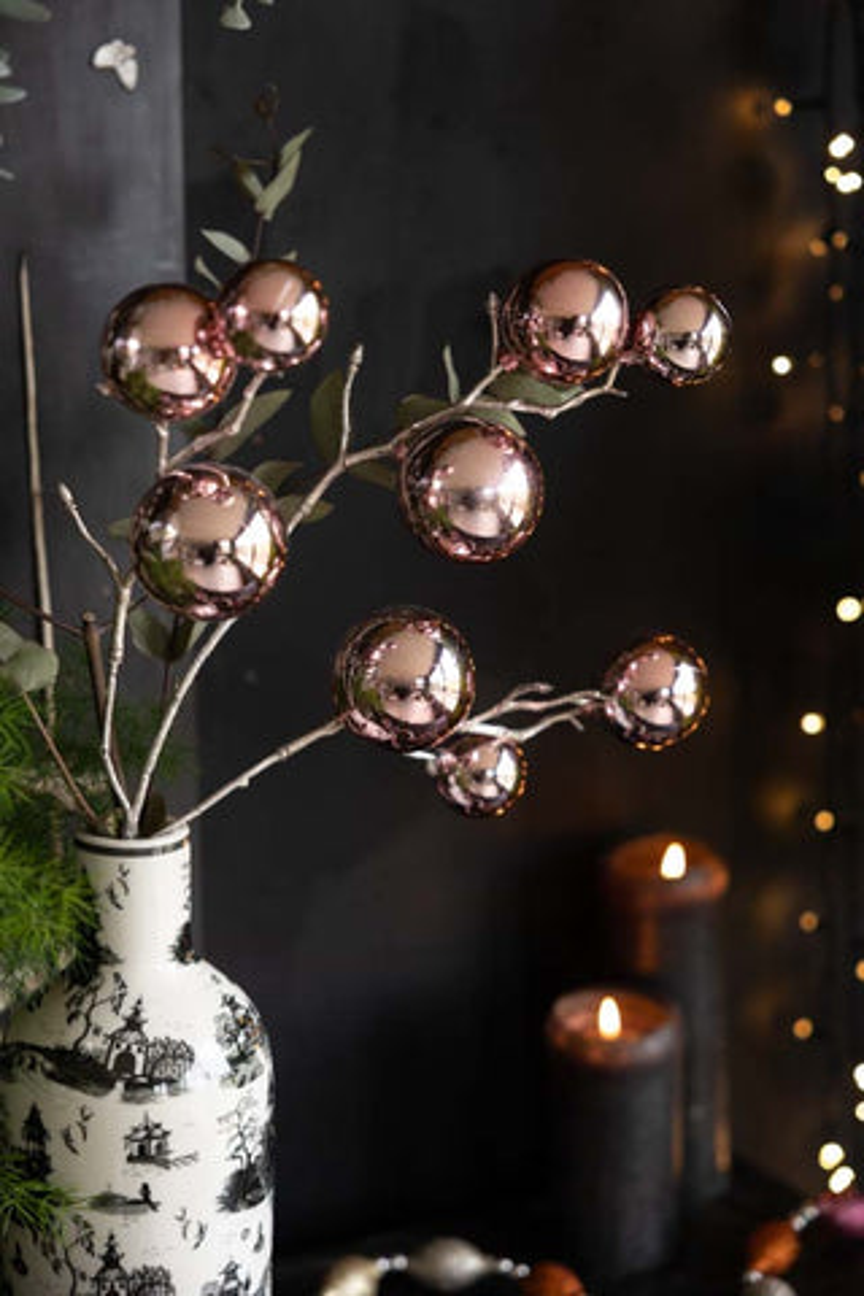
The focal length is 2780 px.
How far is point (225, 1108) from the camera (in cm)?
114.6
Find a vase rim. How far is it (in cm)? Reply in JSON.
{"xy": [133, 843], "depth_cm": 114.2}
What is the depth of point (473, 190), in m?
1.445
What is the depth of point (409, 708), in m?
1.100
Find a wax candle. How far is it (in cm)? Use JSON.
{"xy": [681, 976], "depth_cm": 149.6}
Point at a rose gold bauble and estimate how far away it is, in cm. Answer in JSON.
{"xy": [209, 541], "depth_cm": 104.3}
